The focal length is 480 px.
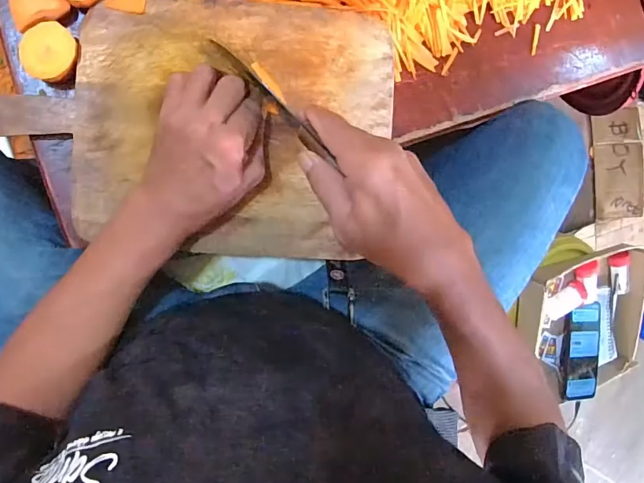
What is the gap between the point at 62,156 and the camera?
0.40m

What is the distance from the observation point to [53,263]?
391 millimetres

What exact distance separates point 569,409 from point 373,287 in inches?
19.96

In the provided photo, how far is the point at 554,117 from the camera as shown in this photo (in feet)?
1.54

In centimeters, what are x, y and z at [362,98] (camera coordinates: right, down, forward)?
(4.2, -13.3, 44.0)

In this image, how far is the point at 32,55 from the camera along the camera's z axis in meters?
0.34

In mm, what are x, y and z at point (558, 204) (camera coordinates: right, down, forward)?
(254, -34, 465)

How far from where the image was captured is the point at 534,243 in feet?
1.54

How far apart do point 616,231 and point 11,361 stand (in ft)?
4.51

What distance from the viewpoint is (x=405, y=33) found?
459 mm

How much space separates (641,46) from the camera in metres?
0.57

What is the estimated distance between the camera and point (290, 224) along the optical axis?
17.66 inches

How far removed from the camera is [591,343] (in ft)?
2.44

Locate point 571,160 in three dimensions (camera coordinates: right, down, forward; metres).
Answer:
(0.275, -0.079, 0.465)

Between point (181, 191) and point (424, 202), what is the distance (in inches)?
7.14

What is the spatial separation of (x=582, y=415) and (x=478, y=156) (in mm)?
1192
